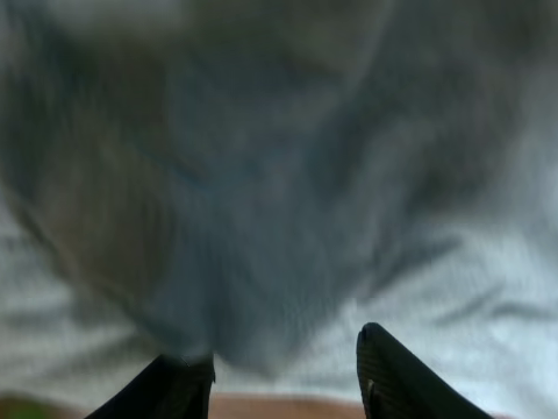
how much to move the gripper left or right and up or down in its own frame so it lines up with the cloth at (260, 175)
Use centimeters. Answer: Left by 0.5 centimeters, up by 4.2 centimeters.
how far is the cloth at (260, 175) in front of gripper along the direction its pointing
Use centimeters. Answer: About 1.0 centimeters.
